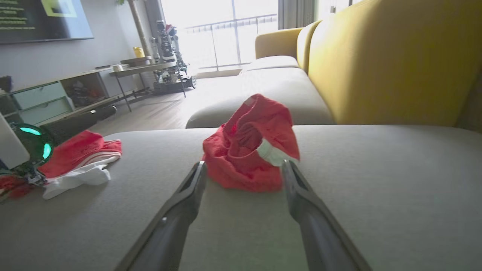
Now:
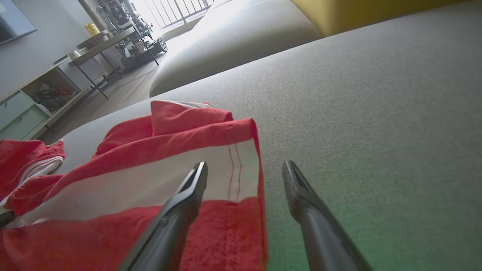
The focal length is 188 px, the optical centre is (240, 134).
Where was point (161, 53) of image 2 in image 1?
[190, 88]
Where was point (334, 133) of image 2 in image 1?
[337, 189]
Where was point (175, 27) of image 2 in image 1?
[207, 71]
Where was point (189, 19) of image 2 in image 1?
[222, 68]
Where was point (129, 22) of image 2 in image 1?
[173, 57]
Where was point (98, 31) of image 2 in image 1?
[143, 55]
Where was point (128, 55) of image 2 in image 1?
[160, 81]
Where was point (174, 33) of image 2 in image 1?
[205, 75]
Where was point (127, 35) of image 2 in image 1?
[168, 66]
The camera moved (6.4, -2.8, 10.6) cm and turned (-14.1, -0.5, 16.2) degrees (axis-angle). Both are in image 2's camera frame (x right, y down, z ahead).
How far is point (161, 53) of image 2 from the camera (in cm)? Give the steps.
In image 1: (190, 88)
Lens distortion: small
With the camera's turn undone = (190, 88) rotated by (14.1, 0.5, -16.2) degrees = (169, 53)
Shift in x = 169 - 161 = 8 px, too small to triangulate
Estimated depth ≈ 258.9 cm
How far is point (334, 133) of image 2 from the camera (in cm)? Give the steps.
In image 1: (337, 189)
Lens distortion: small
With the camera's turn undone = (337, 189) rotated by (14.1, 0.5, -16.2) degrees = (342, 113)
Shift in y = 113 - 133 = -20 px
Pixels from centre = 113 - 134 = -21 px
Depth = (focal length × move down - pixels from centre × move ahead) / shift = (188 × (-2.8) - (-21) × 10.6) / (-20) = (-526.4 - (-222.6)) / (-20) = -303.8 / (-20) = 15.2 cm
